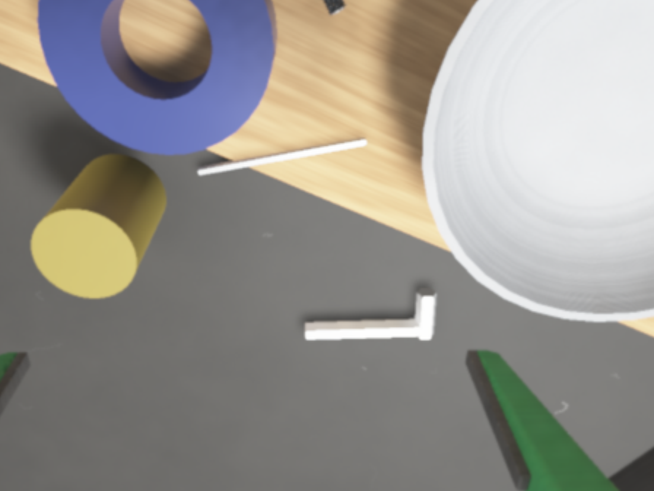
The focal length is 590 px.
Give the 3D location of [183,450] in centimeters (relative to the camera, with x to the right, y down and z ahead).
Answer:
(-7.0, 10.0, 28.5)

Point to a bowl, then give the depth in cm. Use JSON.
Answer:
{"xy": [605, 143], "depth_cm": 20.1}

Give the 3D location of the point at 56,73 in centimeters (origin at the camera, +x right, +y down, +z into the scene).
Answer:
(-8.0, -5.1, 17.0)

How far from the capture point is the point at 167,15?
18.0 cm

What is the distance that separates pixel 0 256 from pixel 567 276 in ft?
0.697

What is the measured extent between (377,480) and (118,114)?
0.713 ft

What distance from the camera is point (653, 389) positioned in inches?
10.53

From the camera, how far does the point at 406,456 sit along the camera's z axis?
28.9 cm

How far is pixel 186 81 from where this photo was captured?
19.1cm

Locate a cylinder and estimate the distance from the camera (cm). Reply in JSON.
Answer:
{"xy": [99, 227], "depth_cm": 17.2}

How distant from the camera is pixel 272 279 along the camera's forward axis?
23.4 cm

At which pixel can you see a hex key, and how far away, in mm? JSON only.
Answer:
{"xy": [381, 325], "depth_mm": 240}

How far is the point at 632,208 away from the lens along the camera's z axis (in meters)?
0.212

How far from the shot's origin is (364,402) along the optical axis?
270 mm

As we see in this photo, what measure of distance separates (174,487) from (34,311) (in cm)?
12.1

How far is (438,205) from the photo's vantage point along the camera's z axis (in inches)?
7.13

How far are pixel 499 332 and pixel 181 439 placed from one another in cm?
15.6
